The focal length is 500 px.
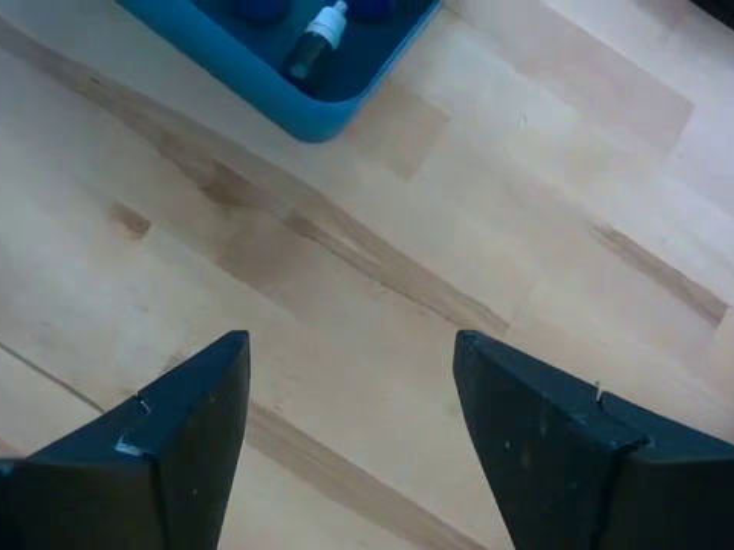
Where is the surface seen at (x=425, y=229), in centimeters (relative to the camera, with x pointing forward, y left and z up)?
(25.9, -2.9, 2.3)

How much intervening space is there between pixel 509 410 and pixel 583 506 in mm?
20

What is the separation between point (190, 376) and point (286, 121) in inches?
6.96

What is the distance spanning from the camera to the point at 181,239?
0.24 metres

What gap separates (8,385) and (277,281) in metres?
0.13

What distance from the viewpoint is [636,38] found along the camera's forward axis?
0.961ft

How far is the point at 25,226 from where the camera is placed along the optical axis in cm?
22.2

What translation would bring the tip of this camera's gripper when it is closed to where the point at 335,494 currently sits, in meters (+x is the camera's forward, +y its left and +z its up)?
(0.128, 0.015, -0.087)

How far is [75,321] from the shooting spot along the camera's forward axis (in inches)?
8.77

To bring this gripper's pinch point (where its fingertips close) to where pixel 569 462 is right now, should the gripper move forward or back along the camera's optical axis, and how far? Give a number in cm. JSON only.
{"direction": "back", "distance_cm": 3.8}

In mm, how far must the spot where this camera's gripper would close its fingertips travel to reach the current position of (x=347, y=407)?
141

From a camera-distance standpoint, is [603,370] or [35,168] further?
[603,370]

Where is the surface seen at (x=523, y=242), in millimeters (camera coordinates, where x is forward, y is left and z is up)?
(268, -81, 17)

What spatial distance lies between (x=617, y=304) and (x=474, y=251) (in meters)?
0.08

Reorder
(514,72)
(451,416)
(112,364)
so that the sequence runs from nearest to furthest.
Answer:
(112,364)
(451,416)
(514,72)

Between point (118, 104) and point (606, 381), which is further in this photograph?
point (606, 381)

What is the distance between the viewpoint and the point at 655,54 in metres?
0.29

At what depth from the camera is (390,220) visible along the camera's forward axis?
256mm

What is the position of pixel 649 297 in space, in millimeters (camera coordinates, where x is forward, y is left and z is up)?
(278, -148, -12)

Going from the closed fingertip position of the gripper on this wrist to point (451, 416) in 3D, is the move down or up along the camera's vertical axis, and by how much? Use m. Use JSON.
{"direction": "down", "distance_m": 0.052}

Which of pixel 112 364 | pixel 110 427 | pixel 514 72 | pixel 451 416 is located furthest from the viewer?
pixel 514 72

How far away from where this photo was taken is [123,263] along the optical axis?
0.23 m

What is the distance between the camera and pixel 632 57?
0.29 m

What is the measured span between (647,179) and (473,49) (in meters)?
0.12

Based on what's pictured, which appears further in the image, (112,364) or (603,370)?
(603,370)

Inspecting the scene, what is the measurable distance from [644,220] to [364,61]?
0.17 meters

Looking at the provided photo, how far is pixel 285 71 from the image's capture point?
0.24m
